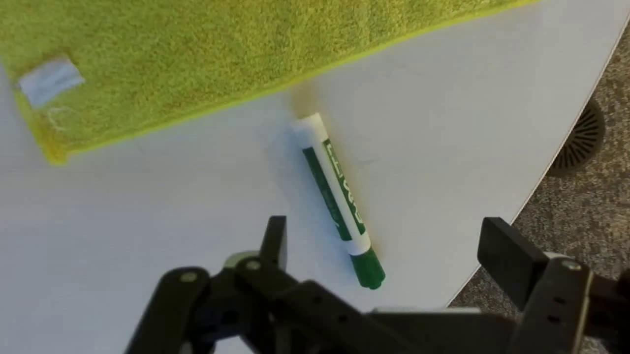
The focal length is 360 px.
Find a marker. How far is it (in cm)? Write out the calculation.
Position in the image: (340, 196)
Edges: (303, 117), (373, 289)
Apparent size = sqrt((373 - 303)^2 + (289 - 117)^2) = 186 px
Actual size: about 12.1 cm
Distance = focal length * actual size / apparent size = 360 * 12.1 / 186 = 23.4 cm
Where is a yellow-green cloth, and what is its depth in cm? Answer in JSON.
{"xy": [196, 59], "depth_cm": 21.0}
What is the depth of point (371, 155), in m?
0.229
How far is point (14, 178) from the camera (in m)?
0.224
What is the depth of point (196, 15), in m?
0.204
